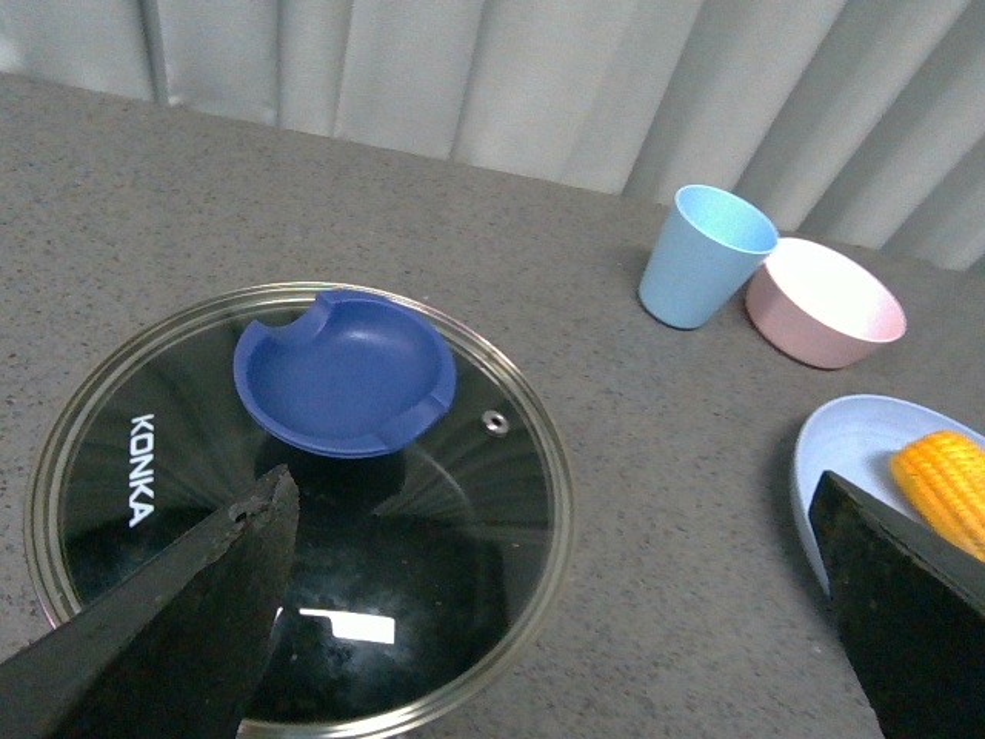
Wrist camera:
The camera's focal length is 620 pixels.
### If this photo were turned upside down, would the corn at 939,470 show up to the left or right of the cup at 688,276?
Left

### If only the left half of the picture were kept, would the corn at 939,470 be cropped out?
Yes

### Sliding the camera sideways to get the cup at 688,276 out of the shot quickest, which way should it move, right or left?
Left

